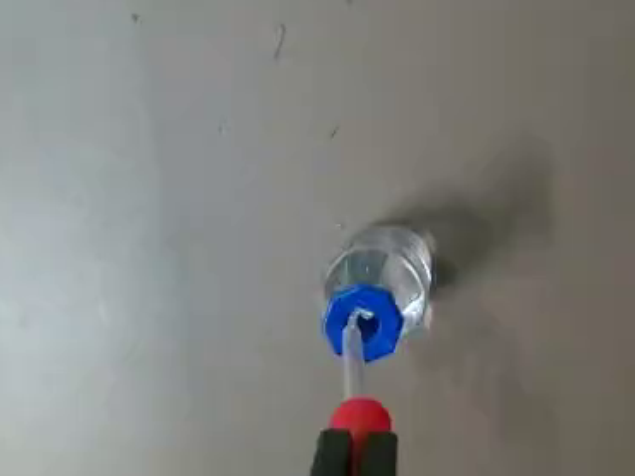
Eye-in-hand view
### Which of the spot at <437, 160> and the spot at <177, 391> is at the greater distance from the camera? Reply in plain English.
The spot at <177, 391>, it's more distant.

### How far is the spot at <113, 160> to the spot at <177, 391>? Reply in plain English.
Estimated: 15.2 cm.

### need distance the spot at <286, 309> to the spot at <476, 202>
Reply in plain English.
Around 13.3 cm.

### Depth of the spot at <286, 309> from the viewer? Reply in plain English.
It's about 41.6 cm away.

